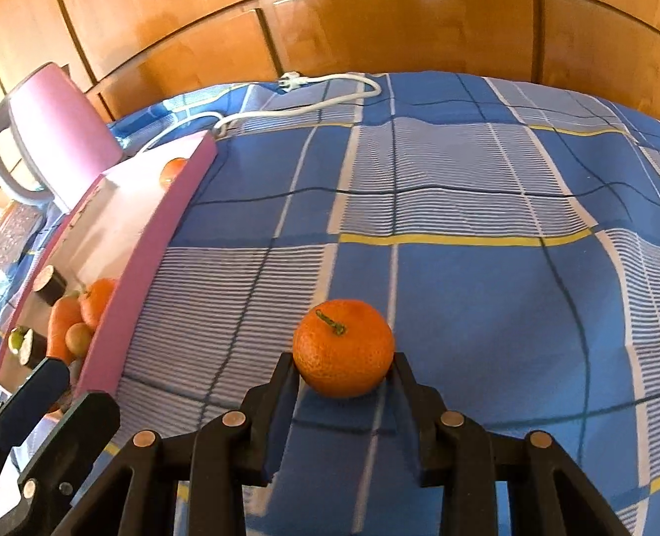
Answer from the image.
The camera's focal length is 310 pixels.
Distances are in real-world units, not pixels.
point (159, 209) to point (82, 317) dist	9.9 cm.
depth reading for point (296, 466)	10.4 cm.
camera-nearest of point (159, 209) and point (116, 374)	Point (116, 374).
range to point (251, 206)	22.6 cm.
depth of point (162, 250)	20.9 cm.
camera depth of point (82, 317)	15.7 cm.
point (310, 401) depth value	12.2 cm.
